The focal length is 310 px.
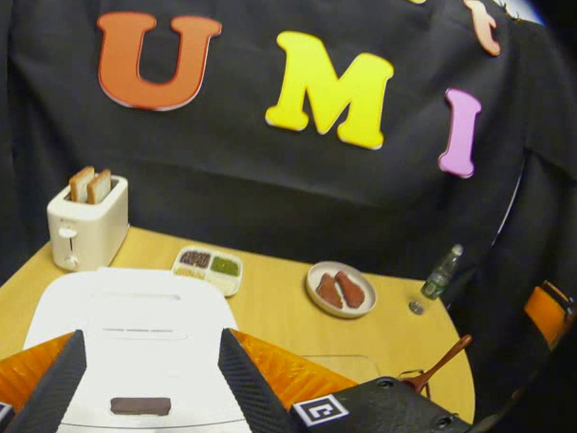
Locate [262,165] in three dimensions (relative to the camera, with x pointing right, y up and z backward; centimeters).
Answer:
(-6.3, 14.4, -76.1)

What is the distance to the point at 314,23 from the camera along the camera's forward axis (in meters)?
0.640

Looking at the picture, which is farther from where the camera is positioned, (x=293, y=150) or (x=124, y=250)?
(x=293, y=150)

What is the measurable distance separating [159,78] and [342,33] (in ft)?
1.645

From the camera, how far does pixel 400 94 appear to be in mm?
757

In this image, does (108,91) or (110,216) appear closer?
(110,216)

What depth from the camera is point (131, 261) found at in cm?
57.0

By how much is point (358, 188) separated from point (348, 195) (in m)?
0.035

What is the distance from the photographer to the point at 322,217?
852 millimetres

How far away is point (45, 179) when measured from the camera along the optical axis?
0.635m

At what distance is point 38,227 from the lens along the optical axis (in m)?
0.682

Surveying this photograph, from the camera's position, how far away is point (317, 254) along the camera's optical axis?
2.951ft

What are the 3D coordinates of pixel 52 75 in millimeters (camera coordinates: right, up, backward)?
(-546, 417, -506)

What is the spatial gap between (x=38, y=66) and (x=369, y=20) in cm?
90.2

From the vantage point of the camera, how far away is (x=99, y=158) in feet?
2.134

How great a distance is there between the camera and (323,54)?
679mm

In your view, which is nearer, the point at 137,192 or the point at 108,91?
the point at 108,91

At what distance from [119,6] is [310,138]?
0.623 metres

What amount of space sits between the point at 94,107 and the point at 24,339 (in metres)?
0.631

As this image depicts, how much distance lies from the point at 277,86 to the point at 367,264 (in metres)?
0.625

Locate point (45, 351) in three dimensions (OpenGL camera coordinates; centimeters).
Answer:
(-9.6, -7.2, -8.7)
